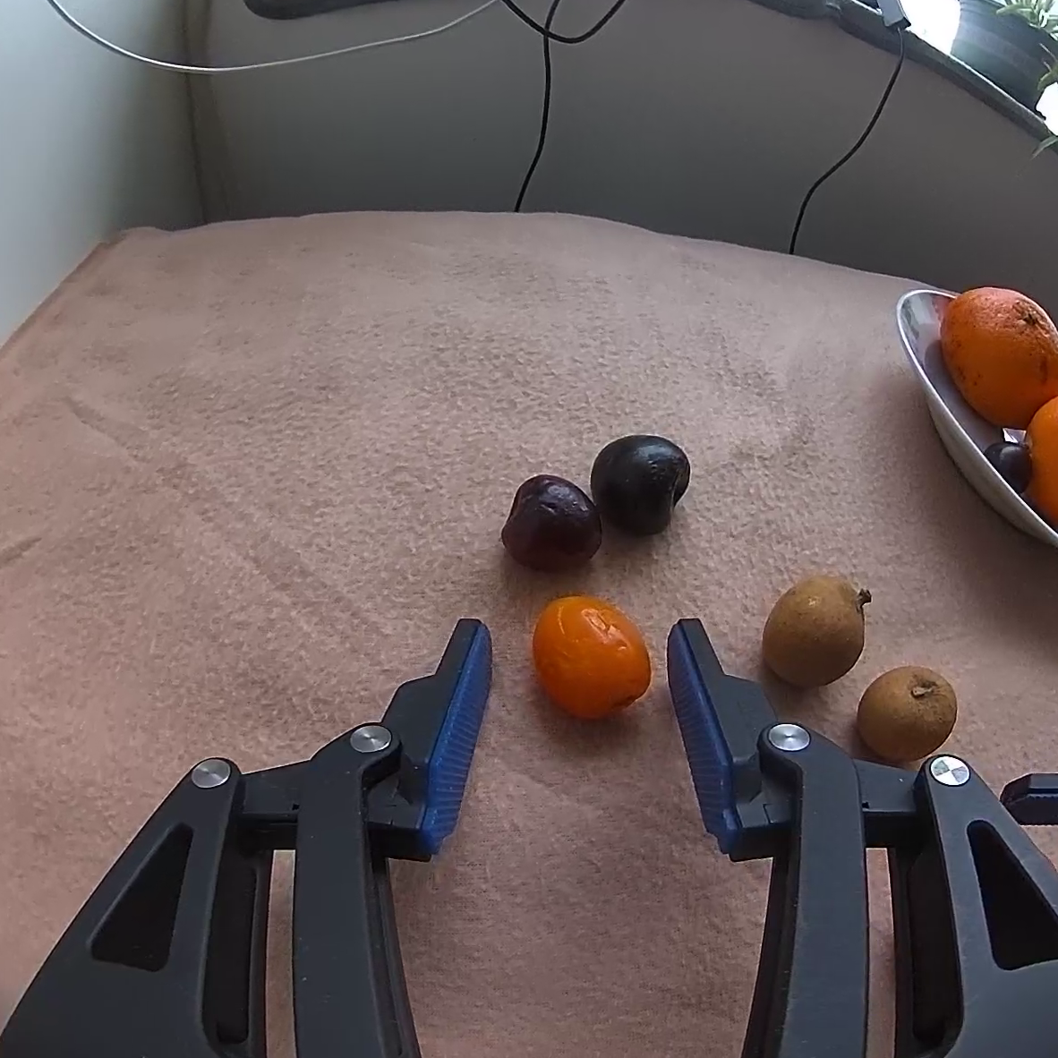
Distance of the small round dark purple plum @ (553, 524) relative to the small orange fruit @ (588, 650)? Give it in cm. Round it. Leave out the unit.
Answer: 3
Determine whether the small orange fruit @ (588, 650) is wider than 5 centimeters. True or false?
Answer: False.
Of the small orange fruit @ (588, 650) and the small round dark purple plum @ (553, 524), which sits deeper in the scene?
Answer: small round dark purple plum
